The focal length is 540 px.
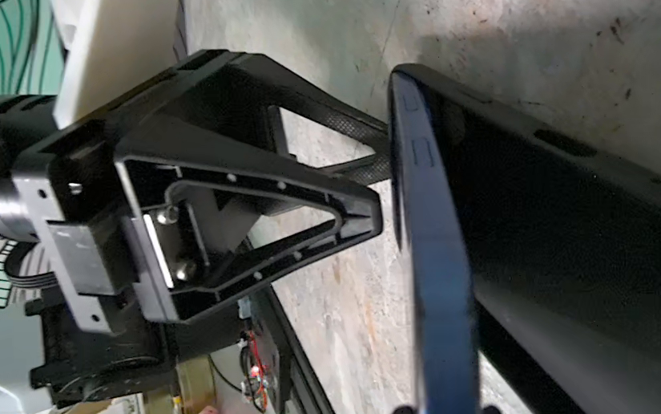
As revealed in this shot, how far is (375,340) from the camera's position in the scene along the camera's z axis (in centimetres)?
28.3

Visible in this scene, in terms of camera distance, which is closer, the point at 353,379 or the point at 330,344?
the point at 353,379

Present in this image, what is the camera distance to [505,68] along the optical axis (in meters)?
0.152

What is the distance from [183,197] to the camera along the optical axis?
19.0 cm

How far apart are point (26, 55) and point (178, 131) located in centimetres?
56.5

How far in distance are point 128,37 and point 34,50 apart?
536 millimetres

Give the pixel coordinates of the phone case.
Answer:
(653, 319)

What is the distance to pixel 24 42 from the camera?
2.139 ft

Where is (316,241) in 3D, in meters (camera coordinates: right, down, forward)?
(-0.003, 0.010, 0.192)

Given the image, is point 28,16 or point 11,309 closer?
point 11,309

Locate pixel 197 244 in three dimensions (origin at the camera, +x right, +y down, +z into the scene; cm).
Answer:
(-4.3, 1.0, 20.2)

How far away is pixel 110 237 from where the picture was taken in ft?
0.641

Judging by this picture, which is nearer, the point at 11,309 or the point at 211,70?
the point at 211,70

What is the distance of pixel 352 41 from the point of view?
0.809ft

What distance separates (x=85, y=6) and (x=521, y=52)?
5.32 inches

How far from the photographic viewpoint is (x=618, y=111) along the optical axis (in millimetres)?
117

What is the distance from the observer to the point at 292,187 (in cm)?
18.3

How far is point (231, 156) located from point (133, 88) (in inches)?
2.31
